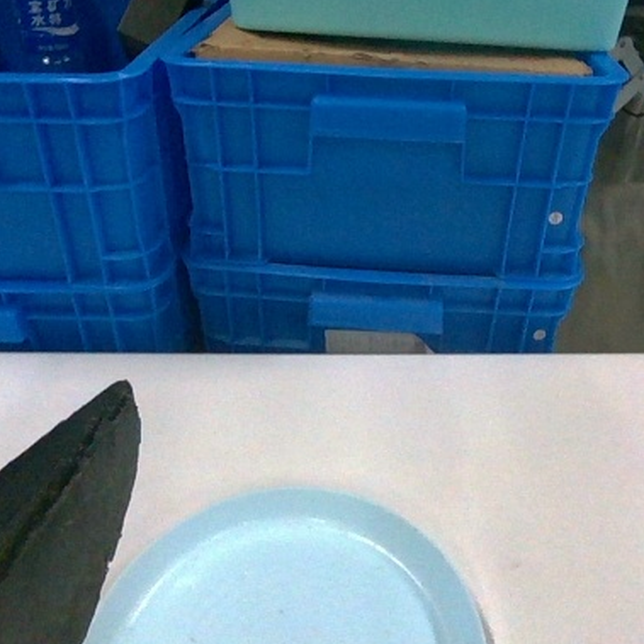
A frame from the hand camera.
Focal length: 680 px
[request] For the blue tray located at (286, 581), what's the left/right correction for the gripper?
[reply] left: 4.9 centimetres
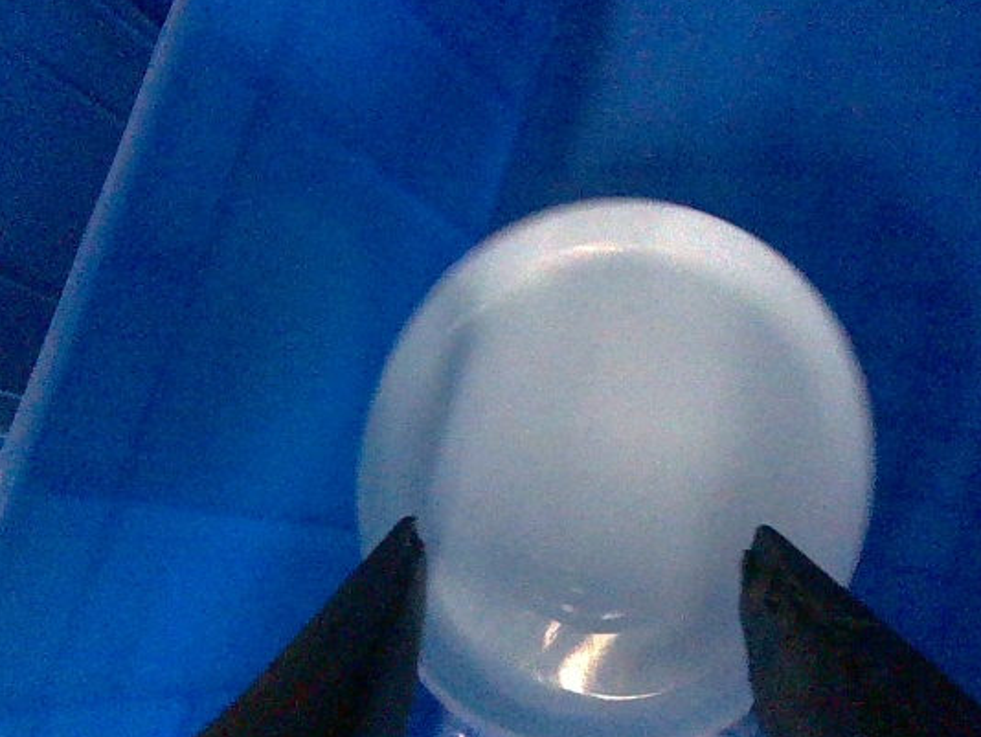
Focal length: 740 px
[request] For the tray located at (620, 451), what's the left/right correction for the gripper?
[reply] right: 2.9 centimetres
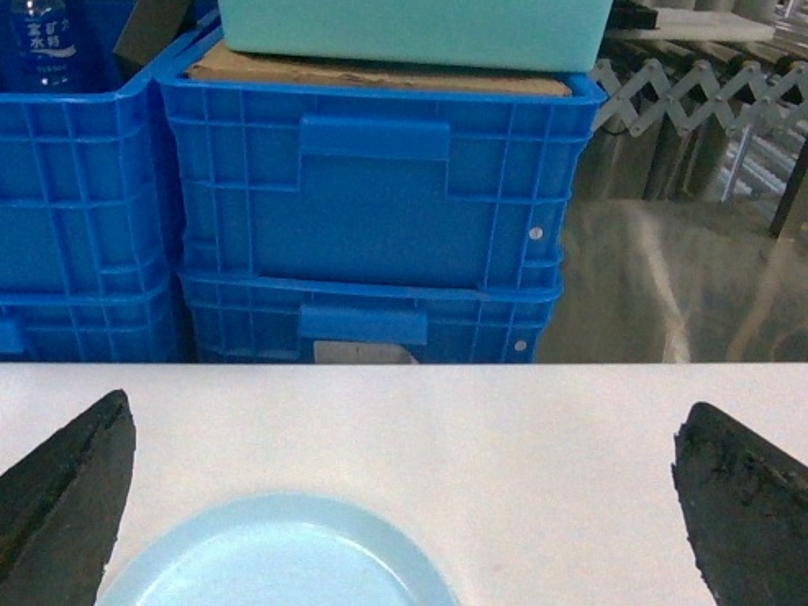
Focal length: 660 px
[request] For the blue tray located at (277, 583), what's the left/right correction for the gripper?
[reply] left: 4.8 centimetres
